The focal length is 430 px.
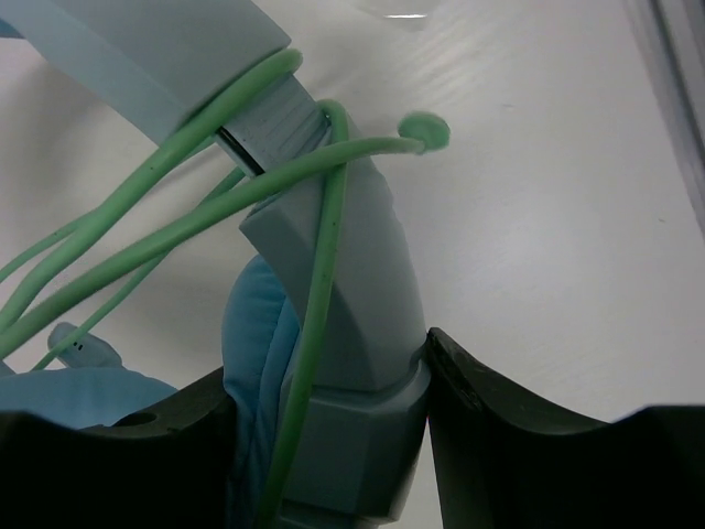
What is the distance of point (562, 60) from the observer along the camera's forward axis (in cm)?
19.8

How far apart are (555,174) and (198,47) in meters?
0.191

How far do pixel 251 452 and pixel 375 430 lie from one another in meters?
0.027

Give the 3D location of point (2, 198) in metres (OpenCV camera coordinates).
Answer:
(-0.193, -0.037, 0.233)

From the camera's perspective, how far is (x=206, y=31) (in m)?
0.079

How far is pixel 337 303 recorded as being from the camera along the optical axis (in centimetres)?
9.3

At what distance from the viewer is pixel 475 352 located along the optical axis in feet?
0.857

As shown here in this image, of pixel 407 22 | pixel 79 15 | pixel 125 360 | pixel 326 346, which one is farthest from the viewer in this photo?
pixel 125 360

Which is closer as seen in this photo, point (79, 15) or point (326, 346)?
point (79, 15)

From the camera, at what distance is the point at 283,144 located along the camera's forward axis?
89 millimetres

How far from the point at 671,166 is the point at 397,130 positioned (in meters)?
0.140

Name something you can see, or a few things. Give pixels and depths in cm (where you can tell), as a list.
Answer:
- pale green cable [199, 217]
- grey-blue ear cup yoke [350, 364]: 9.7 cm

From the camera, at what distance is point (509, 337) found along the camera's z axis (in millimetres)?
257

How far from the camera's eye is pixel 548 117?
20.8 cm

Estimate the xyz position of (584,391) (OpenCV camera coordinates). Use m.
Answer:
(0.143, 0.078, 0.270)

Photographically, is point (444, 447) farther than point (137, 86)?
Yes

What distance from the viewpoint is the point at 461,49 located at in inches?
7.80

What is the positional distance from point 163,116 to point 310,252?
0.037 m
